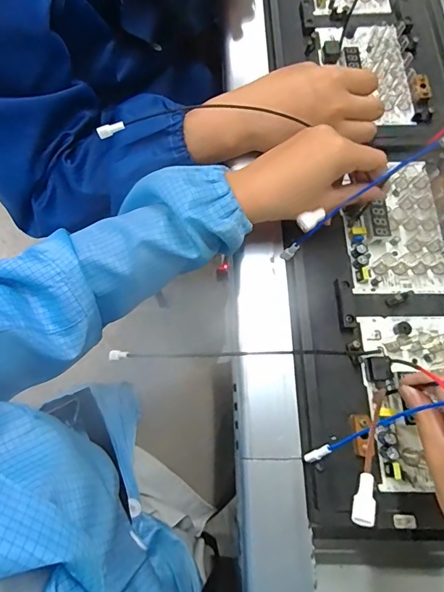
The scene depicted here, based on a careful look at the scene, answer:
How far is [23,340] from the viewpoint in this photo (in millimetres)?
317

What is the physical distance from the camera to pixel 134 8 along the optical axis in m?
0.521

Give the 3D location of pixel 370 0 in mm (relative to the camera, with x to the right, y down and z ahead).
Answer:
(178, -358, 492)

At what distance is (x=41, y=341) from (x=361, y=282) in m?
0.285

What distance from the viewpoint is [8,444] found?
256 mm

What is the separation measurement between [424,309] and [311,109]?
8.07 inches

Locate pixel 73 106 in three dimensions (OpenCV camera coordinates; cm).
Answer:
(-15.8, -20.2, 41.3)

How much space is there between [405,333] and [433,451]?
11.2cm

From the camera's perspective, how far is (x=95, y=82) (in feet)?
1.607

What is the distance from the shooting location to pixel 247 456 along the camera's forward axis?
35.3 centimetres

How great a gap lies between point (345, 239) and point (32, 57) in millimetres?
335

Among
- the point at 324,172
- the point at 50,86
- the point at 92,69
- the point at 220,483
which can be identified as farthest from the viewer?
the point at 220,483

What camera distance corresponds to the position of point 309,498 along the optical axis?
0.351 m

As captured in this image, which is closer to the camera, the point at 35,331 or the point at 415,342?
the point at 35,331

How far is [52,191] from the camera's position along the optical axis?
42.4 cm

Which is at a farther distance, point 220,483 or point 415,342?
point 220,483

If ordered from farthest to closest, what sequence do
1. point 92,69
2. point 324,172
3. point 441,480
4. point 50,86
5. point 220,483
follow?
point 220,483, point 92,69, point 50,86, point 324,172, point 441,480

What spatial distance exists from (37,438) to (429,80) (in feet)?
1.663

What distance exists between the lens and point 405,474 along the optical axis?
36.1 centimetres

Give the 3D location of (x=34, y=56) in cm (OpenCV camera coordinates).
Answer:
(-16.8, -21.5, 34.0)

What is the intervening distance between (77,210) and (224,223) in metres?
0.182

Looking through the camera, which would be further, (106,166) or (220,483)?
(220,483)

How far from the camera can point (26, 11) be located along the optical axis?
312 millimetres
